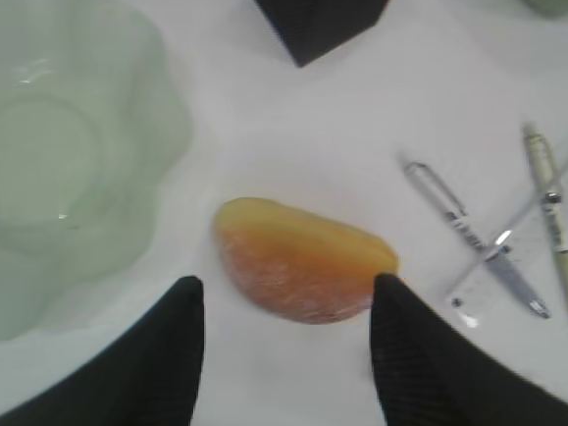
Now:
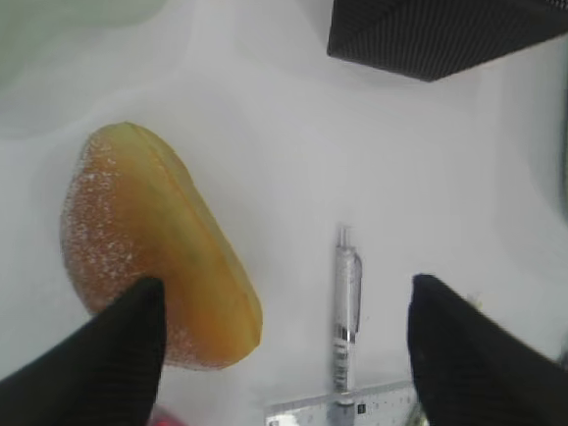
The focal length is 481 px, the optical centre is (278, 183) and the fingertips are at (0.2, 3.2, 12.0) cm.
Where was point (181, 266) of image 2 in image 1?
[315, 250]
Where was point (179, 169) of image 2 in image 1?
[269, 203]
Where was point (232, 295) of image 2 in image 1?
[357, 244]
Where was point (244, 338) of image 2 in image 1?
[384, 260]
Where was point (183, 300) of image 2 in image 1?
[331, 266]
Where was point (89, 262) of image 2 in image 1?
[266, 285]
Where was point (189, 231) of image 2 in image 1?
[303, 229]
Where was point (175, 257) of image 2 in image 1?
[307, 247]
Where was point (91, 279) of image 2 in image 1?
[275, 293]
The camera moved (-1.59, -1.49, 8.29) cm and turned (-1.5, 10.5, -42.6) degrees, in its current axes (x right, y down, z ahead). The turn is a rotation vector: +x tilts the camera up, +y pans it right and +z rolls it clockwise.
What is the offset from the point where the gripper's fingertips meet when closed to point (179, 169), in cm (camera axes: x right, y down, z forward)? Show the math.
Same point in image 1: (269, 203)
Lens distortion: small
Corrected for the turn = (269, 203) rotated by (1.5, -10.5, 42.6) degrees = (181, 148)
Parallax in y = 148 - 169 = -21 px
Pixels from centre = 148 - 183 = -35 px
Depth = (focal length × move down - pixels from centre × move ahead) / parallax = (481 × (-1.49) - (-35) × 8.29) / (-21) = (-716.69 - (-290.15)) / (-21) = -426.54 / (-21) = 20.3 cm
Right of the camera = (x - centre x) × depth / focal length = (179 - 278) × 20.3 / 481 = -4.2 cm
Down from the camera = (y - centre y) × depth / focal length = (169 - 183) × 20.3 / 481 = -0.6 cm
From the fingertips = (right, down, depth) - fingertips = (-4.2, -0.6, 20.3) - (0.2, 3.2, 12.0) = (-4.4, -3.8, 8.3) cm
Between the fingers? no
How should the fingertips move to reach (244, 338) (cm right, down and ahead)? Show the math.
Same point in image 1: (384, 260)
Lens distortion: small
Corrected for the turn = (384, 260) rotated by (1.5, -10.5, 42.6) degrees = (228, 267)
Parallax in y = 267 - 338 = -71 px
Pixels from centre = 267 - 183 = 84 px
Depth = (focal length × move down - pixels from centre × move ahead) / parallax = (481 × (-1.49) - 84 × 8.29) / (-71) = (-716.69 - 696.36) / (-71) = -1413.05 / (-71) = 19.9 cm
Right of the camera = (x - centre x) × depth / focal length = (244 - 278) × 19.9 / 481 = -1.4 cm
Down from the camera = (y - centre y) × depth / focal length = (338 - 183) × 19.9 / 481 = 6.4 cm
From the fingertips = (right, down, depth) - fingertips = (-1.4, 6.4, 19.9) - (0.2, 3.2, 12.0) = (-1.6, 3.2, 7.9) cm
Between the fingers? no
